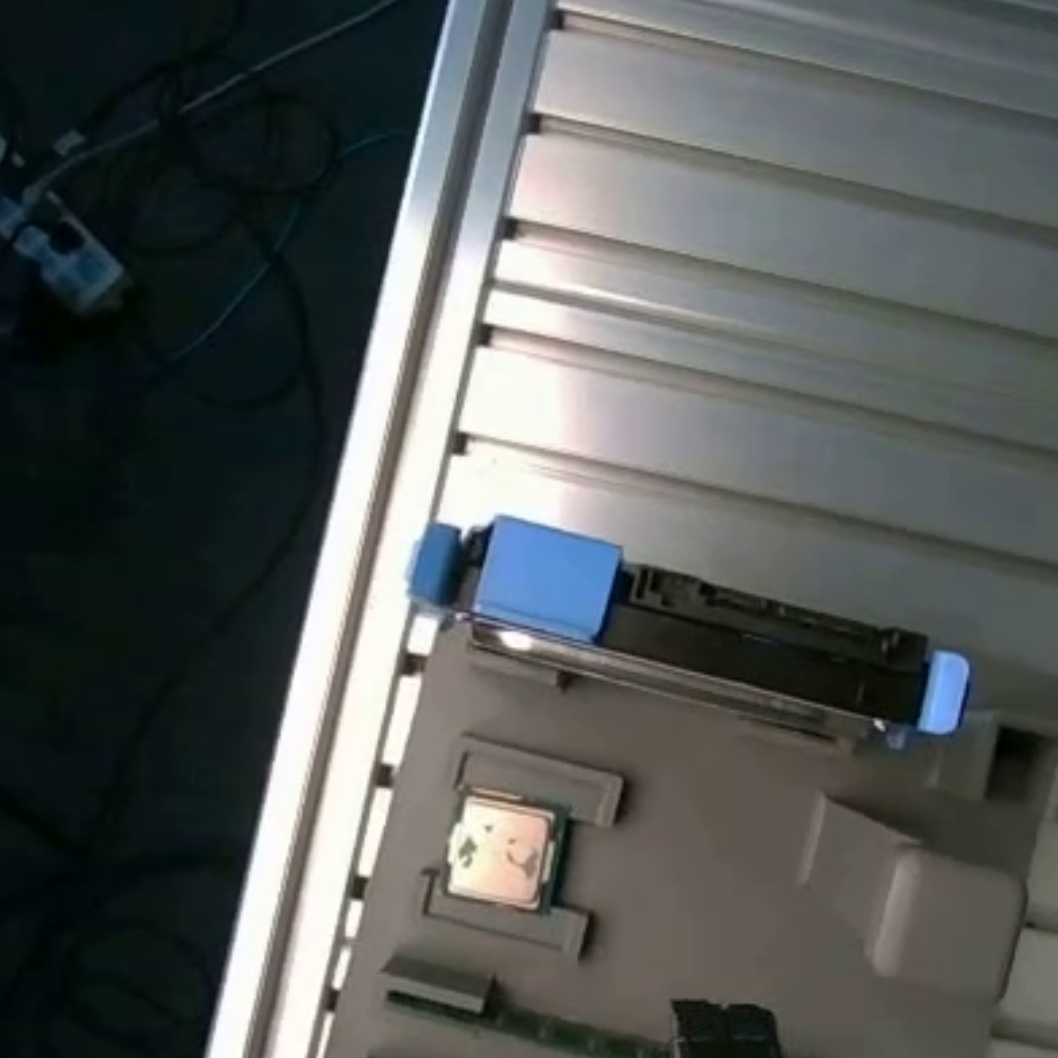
[INFO] the small chip_width (cm): 4
[INFO] the small chip distance to camera (cm): 35
